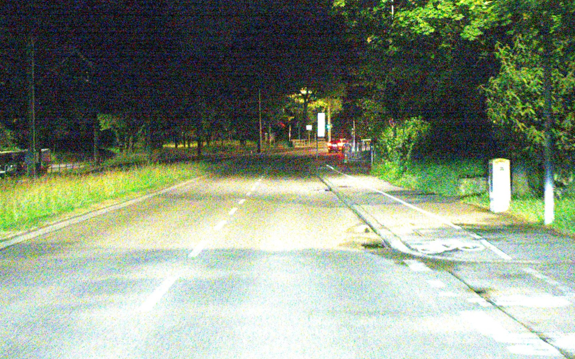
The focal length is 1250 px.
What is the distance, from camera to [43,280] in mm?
14417

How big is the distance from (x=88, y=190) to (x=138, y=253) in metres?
13.6

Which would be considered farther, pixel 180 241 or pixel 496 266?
pixel 180 241

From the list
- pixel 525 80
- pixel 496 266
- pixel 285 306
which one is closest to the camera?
pixel 285 306

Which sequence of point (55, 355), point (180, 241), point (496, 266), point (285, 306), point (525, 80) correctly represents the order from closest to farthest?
point (55, 355) → point (285, 306) → point (496, 266) → point (180, 241) → point (525, 80)

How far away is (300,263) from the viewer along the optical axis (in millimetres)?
16699

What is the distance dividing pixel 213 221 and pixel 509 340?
15418 mm

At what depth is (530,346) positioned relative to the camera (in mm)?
9754

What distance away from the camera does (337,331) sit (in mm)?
10510

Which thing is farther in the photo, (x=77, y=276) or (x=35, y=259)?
(x=35, y=259)

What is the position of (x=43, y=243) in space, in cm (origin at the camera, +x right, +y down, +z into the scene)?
(-379, 99, 1951)

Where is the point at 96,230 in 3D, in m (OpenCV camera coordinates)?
(-3.41, 0.90, 22.39)

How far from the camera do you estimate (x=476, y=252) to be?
17.9 metres

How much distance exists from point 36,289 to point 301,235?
891cm

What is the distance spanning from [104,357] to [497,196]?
21552mm

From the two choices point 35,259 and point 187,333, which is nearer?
point 187,333

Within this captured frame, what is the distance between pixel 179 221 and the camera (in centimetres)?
2505

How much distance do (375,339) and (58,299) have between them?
3911mm

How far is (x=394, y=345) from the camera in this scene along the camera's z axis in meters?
9.77

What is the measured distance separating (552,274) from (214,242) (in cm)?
655

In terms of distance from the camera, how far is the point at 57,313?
38.0 ft

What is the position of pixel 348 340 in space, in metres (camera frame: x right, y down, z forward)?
(0.48, 1.28, 10.02)

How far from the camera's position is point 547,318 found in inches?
449
